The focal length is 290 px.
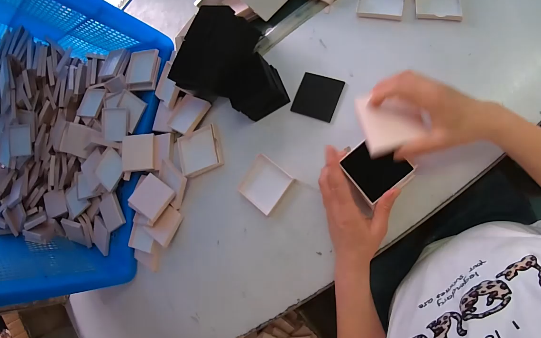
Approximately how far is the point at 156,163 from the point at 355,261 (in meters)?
0.441

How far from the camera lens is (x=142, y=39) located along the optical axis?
58.7cm

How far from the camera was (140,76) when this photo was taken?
59.6 cm

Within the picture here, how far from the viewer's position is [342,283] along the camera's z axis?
1.255ft

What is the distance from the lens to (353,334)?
371 mm

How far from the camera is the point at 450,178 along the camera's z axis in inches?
14.78

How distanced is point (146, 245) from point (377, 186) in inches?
18.63

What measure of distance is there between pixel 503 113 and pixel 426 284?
0.241m

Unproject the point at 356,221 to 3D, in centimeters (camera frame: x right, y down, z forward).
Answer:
(10.9, 6.8, 36.1)

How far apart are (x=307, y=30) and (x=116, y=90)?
461mm

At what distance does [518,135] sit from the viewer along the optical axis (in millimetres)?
255

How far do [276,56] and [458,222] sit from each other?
1.467ft

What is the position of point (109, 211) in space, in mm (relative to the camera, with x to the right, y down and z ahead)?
(-388, 89, 612)

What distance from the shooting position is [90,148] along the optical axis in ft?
2.016

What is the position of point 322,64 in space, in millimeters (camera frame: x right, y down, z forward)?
(81, -177, 467)

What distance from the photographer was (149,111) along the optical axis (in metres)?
0.609

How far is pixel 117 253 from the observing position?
2.051 feet
